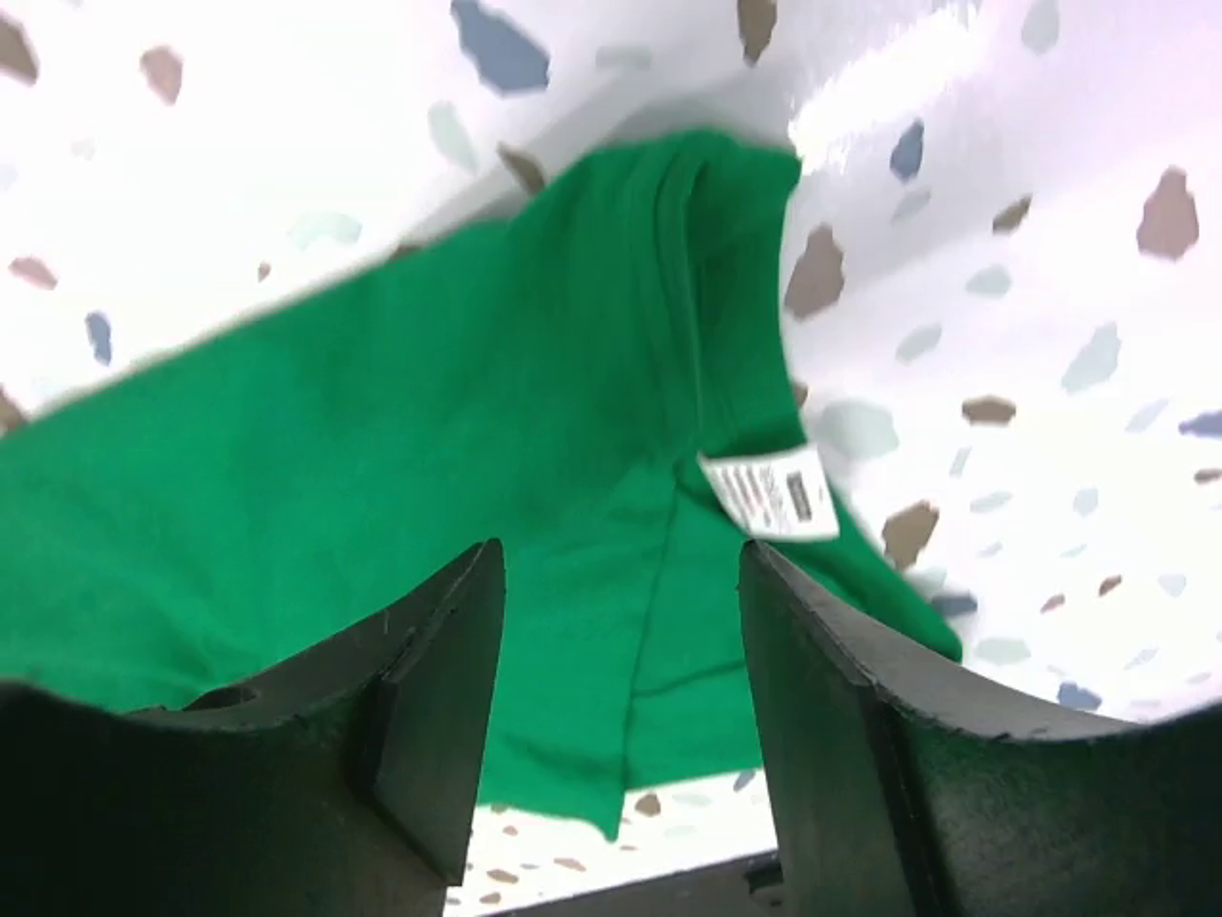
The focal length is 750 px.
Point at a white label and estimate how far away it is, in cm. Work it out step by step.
Pixel: (770, 493)
Endpoints: (721, 504), (829, 490)
Apparent size = √((829 − 721)² + (504 − 490)²) = 109 px
True size ≈ 3.0 cm
Distance = focal length × true size ÷ apparent size = 750 × 3.0 ÷ 109 = 20.6 cm
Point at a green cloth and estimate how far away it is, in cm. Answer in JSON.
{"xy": [382, 497], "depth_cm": 21.6}
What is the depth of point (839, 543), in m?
0.218
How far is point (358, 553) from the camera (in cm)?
23.0
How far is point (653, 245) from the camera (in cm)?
16.1
